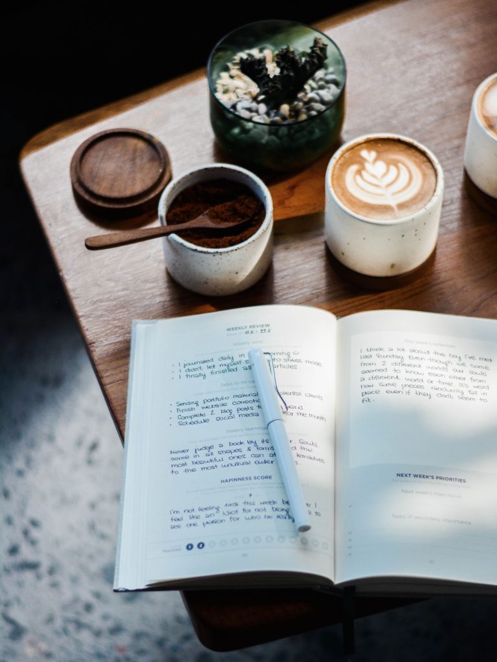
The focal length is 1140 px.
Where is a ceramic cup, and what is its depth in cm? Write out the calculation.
Position in the image: (383, 203)
Edges: (378, 275), (388, 134)
Size in the image = √((388 - 378)² + (275 - 134)²) = 141 px
Actual size ≈ 10.6 cm
Distance = focal length × actual size / size in the image = 1140 × 10.6 / 141 = 85.7 cm
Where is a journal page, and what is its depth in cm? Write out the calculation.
Position in the image: (226, 447)
Edges: (197, 576), (256, 308)
Size in the image = √((256 - 197)² + (576 - 308)²) = 274 px
Actual size ≈ 18.8 cm
Distance = focal length × actual size / size in the image = 1140 × 18.8 / 274 = 78.2 cm
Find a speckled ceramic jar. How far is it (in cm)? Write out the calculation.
Position in the image: (218, 260)
Edges: (218, 163), (218, 295)
Size in the image = 295 - 163 = 132 px
Actual size ≈ 9.8 cm
Distance = focal length × actual size / size in the image = 1140 × 9.8 / 132 = 84.6 cm
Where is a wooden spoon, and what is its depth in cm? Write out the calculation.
Position in the image: (160, 231)
Edges: (85, 244), (250, 216)
Size in the image = √((250 - 85)² + (244 - 216)²) = 167 px
Actual size ≈ 12.4 cm
Distance = focal length × actual size / size in the image = 1140 × 12.4 / 167 = 84.6 cm
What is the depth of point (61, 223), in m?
0.93
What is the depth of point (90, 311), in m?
0.88
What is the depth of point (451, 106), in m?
0.96
